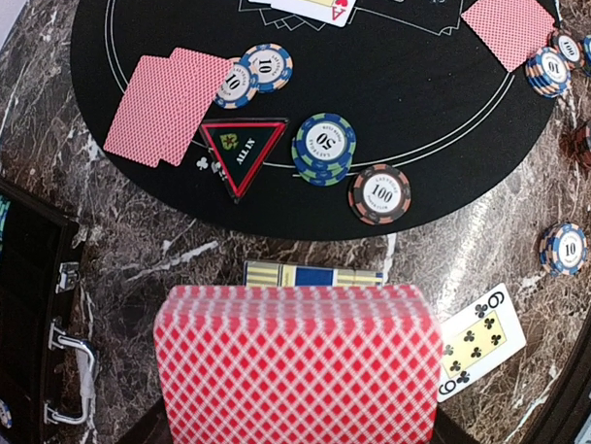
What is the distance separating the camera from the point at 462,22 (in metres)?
0.22

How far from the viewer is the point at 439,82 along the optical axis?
0.22 m

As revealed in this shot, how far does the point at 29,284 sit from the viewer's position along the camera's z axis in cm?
22.8

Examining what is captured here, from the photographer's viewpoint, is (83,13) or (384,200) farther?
(83,13)

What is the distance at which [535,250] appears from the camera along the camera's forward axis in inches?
8.47

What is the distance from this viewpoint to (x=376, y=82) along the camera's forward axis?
0.738 feet

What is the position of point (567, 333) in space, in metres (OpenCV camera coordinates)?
(0.236, 0.095, 0.210)

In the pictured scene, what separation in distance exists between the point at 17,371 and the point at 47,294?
0.13 metres

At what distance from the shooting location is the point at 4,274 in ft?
0.75

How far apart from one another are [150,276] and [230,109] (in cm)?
14.1

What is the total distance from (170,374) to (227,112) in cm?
20.2

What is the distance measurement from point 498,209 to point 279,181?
0.542ft

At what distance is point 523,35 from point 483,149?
0.12 metres

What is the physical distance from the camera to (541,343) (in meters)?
0.21

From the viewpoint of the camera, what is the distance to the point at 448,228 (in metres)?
0.22

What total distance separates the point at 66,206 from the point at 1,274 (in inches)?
4.01

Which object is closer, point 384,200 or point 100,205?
point 384,200

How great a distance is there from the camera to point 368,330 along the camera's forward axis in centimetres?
6.0

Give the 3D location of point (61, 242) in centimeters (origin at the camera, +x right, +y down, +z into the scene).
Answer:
(-18.0, 1.5, 21.2)

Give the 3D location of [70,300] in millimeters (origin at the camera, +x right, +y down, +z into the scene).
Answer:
(-199, 69, 242)
